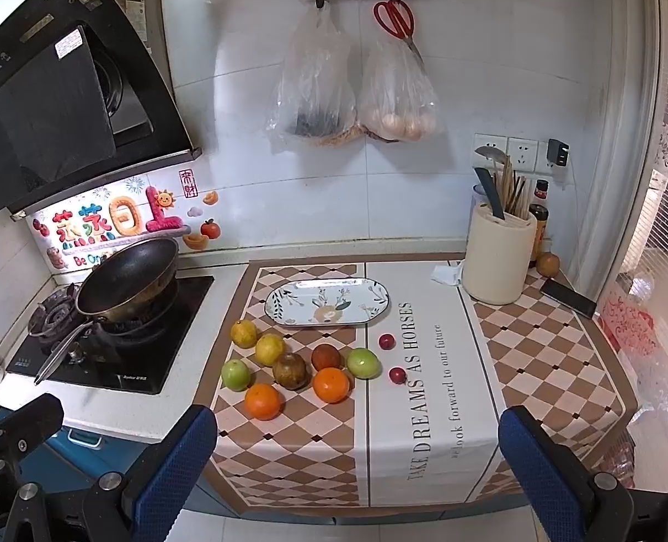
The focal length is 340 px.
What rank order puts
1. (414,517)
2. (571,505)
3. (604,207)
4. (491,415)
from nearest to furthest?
(571,505) → (491,415) → (604,207) → (414,517)

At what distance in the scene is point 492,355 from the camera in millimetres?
606

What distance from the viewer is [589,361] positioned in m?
0.550

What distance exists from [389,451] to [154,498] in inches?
19.46

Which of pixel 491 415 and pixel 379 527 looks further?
pixel 379 527

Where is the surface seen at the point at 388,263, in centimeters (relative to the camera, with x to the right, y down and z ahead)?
(14.3, -2.2, 90.2)

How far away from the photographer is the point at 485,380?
561 mm

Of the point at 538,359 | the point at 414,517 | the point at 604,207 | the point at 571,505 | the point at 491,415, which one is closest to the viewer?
the point at 571,505

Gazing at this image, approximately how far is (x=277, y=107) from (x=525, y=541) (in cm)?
152.2

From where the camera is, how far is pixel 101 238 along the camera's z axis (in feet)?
3.107

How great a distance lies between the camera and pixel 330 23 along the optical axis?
0.582 m

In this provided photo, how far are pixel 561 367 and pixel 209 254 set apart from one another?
95.4 cm

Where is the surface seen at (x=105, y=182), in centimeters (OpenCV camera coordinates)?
(-60.1, -25.1, 73.1)

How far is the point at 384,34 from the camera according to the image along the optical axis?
0.574 meters

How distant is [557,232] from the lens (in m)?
0.852

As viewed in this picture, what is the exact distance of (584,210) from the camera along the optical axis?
78.3 cm

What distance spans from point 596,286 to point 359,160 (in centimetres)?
73.0

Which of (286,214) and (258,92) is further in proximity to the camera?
(286,214)

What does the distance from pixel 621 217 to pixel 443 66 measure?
568 millimetres

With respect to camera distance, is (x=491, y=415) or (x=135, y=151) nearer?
(x=491, y=415)

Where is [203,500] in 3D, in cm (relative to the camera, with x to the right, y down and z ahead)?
(-42.0, 69.1, 81.8)

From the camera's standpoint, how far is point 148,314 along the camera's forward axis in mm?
700

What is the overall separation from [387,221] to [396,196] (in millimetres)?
75
